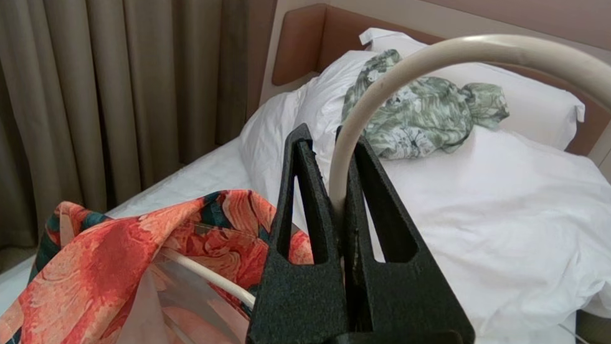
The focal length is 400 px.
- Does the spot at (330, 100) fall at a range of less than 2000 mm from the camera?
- yes
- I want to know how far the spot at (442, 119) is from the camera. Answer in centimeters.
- About 97.4 cm.
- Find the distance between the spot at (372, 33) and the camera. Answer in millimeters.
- Somewhere near 1547 mm.
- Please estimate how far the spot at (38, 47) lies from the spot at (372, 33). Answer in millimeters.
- The distance is about 1194 mm.
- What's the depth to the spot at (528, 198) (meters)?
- I'd say 0.957 m.
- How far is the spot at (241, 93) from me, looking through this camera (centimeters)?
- It's roughly 210.4 cm from the lens.
